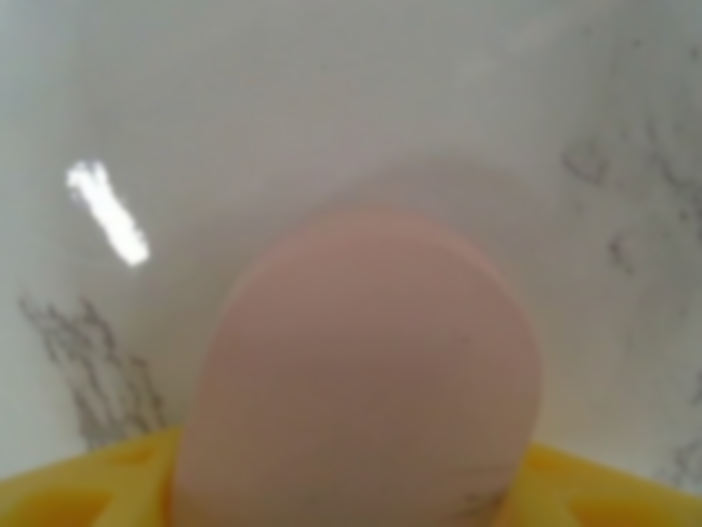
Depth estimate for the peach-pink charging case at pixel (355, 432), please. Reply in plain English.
0.065 m.
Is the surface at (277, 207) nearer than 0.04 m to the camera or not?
no
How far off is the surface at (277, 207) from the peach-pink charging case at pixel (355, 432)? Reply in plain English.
Around 0.034 m, point to point.
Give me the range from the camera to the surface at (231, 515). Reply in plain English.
That's 0.067 m.
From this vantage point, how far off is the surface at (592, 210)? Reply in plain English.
0.083 m, roughly.
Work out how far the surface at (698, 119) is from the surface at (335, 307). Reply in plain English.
Roughly 0.058 m.
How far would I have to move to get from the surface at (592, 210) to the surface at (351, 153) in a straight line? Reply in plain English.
approx 0.036 m
